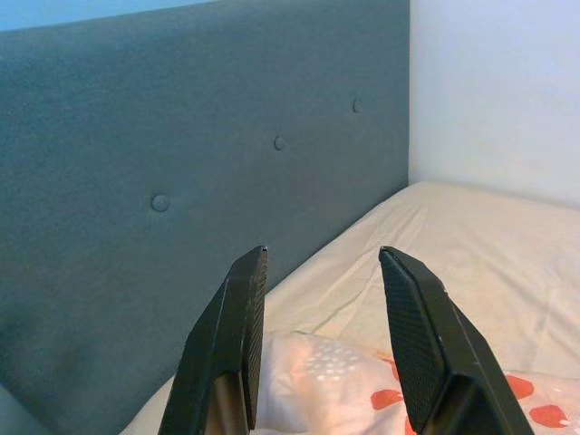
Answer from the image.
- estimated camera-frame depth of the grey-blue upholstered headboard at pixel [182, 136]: 0.45 metres.
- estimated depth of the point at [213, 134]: 0.48 metres.
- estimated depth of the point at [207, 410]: 0.06 metres.
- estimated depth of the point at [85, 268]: 0.40 metres.
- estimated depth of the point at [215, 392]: 0.06 metres.
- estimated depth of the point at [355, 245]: 0.73 metres.
